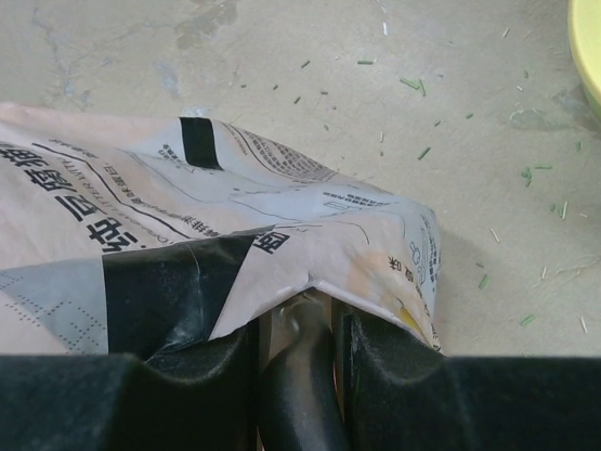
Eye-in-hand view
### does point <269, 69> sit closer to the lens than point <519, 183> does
no

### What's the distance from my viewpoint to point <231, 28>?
34.1 centimeters

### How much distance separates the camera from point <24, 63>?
41.9 centimeters

